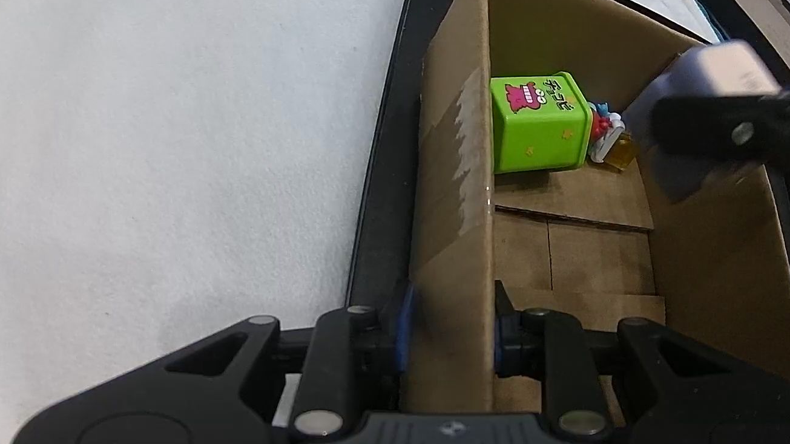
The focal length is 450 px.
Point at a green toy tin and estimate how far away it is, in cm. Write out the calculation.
Location: (541, 114)
Edge pixels: (538, 76), (545, 169)
Span in pixels = sqrt((545 - 538)^2 + (169 - 76)^2) = 93 px
Real span ≈ 4.6 cm
Distance = focal length * real span / span in pixels = 450 * 4.6 / 93 = 22.3 cm
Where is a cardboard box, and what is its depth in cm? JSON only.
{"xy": [592, 243], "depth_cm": 25.0}
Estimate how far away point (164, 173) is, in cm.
19.2
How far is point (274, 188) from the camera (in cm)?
21.0
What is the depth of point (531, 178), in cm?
25.1
